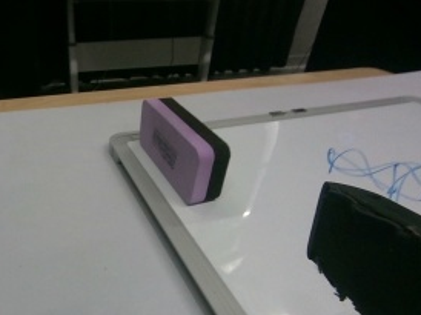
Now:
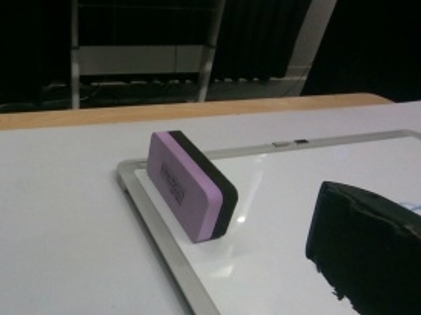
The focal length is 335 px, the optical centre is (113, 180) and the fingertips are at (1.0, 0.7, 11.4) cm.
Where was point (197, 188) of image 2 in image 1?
[187, 147]
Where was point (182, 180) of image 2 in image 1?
[173, 142]
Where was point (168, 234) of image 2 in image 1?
[162, 199]
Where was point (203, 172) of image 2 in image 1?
[194, 132]
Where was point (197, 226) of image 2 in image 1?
[190, 186]
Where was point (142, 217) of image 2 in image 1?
[135, 186]
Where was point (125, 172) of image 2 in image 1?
[117, 144]
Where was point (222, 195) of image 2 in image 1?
[213, 152]
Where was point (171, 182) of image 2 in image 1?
[163, 147]
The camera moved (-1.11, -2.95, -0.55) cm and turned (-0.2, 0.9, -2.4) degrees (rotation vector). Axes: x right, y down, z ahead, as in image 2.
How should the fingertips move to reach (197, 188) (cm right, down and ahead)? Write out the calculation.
In image 1: (187, 147)
Lens distortion: small
With the camera's turn undone = (187, 147) rotated by (0.2, -0.9, 2.4) degrees = (183, 149)
Disparity in y = 149 - 188 = -39 px
Pixels from centre = 149 - 180 = -31 px
Depth = (focal length * move down - pixels from centre * move ahead) / disparity = (335 * (-2.95) - (-31) * (-0.55)) / (-39) = (-988.25 - 17.05) / (-39) = -1005.3 / (-39) = 25.8 cm
Right of the camera = (x - centre x) * depth / focal length = (197 - 113) * 25.8 / 335 = 6.5 cm
Down from the camera = (y - centre y) * depth / focal length = (188 - 180) * 25.8 / 335 = 0.6 cm
Offset = (right, down, depth) - fingertips = (6.5, 0.6, 25.8) - (1.0, 0.7, 11.4) = (5.5, -0.1, 14.4) cm
Is that point where the fingertips would close? no
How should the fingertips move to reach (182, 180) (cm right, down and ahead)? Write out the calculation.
In image 1: (173, 142)
Lens distortion: small
With the camera's turn undone = (173, 142) rotated by (0.2, -0.9, 2.4) degrees = (169, 143)
Disparity in y = 143 - 180 = -37 px
Pixels from centre = 143 - 180 = -37 px
Depth = (focal length * move down - pixels from centre * move ahead) / disparity = (335 * (-2.95) - (-37) * (-0.55)) / (-37) = (-988.25 - 20.35) / (-37) = -1008.6 / (-37) = 27.3 cm
Right of the camera = (x - centre x) * depth / focal length = (182 - 113) * 27.3 / 335 = 5.6 cm
Down from the camera = (y - centre y) * depth / focal length = (180 - 180) * 27.3 / 335 = 0.0 cm
Offset = (right, down, depth) - fingertips = (5.6, 0.0, 27.3) - (1.0, 0.7, 11.4) = (4.6, -0.7, 15.9) cm
Is that point where the fingertips would close? no
